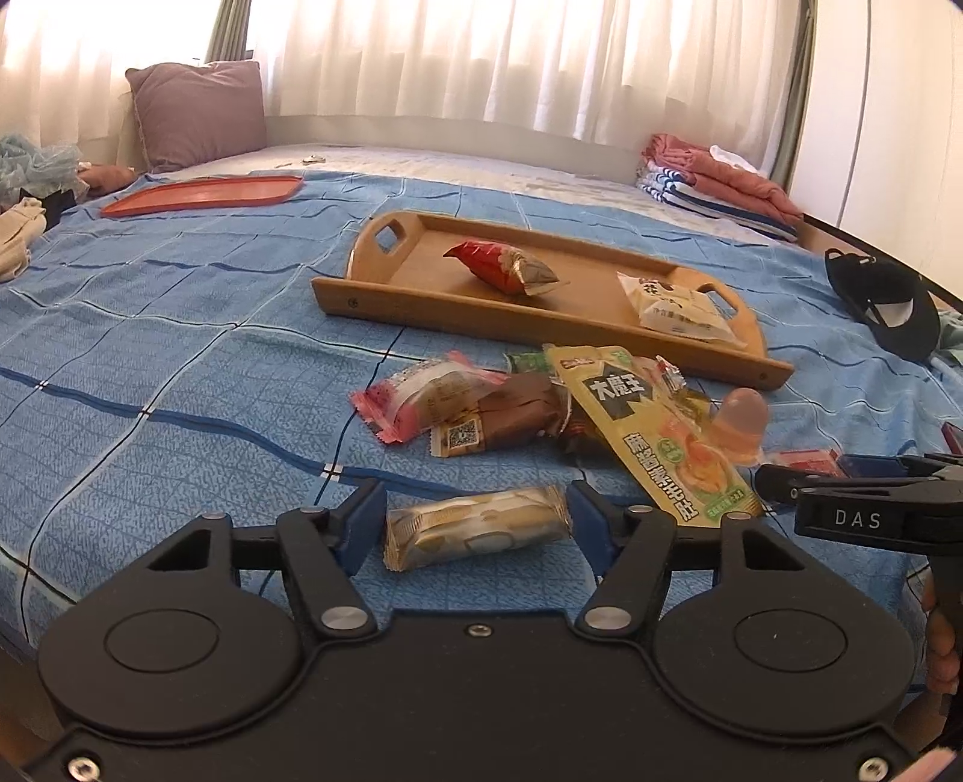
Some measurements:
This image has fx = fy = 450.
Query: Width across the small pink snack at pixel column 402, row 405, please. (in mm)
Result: 31
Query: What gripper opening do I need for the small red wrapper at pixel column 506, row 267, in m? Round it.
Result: 0.03
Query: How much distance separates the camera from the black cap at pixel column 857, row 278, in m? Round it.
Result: 0.60
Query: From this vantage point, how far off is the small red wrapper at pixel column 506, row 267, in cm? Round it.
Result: 34
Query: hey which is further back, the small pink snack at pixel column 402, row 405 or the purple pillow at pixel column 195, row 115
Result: purple pillow
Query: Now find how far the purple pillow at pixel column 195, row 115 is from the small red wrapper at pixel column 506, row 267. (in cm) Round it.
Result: 134
